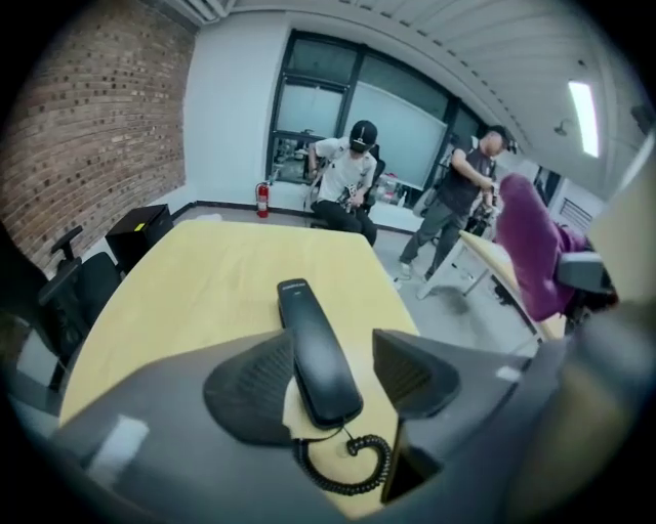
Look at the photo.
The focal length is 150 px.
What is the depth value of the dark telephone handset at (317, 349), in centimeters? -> approximately 14.0 cm
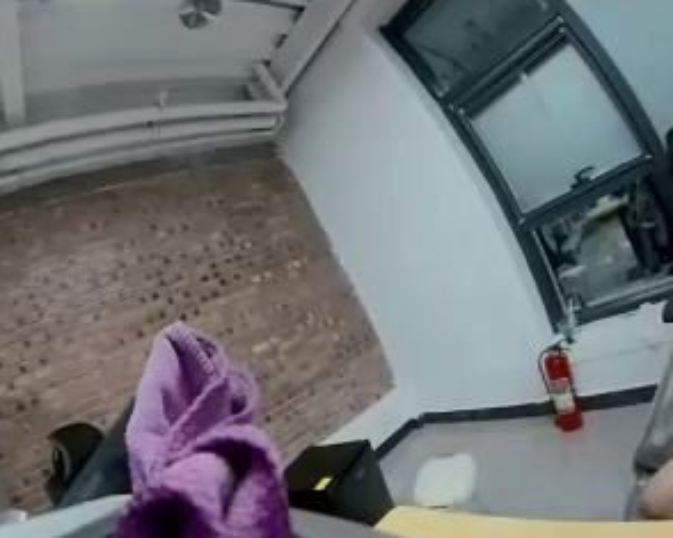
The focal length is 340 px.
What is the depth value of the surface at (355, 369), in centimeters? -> approximately 251.5 cm
